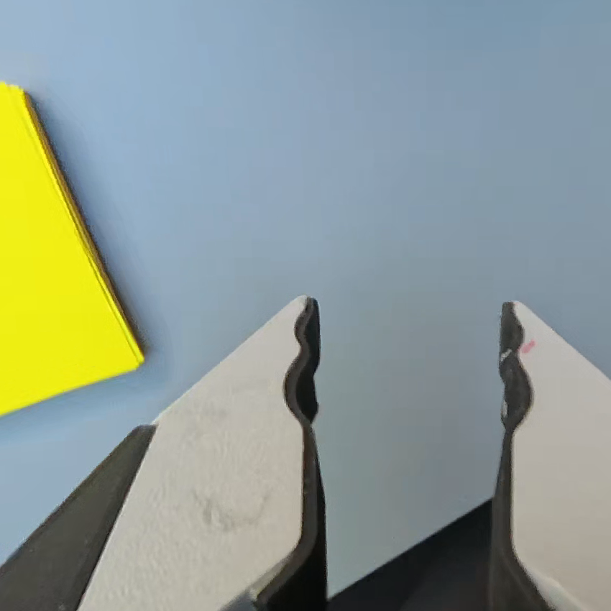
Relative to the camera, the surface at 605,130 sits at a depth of 8.0 inches.
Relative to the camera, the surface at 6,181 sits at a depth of 6.7 inches.
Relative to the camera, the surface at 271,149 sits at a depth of 7.4 inches.
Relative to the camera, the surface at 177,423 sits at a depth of 3.8 inches.
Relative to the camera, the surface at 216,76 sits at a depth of 7.2 inches.
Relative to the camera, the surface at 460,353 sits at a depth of 8.3 inches.
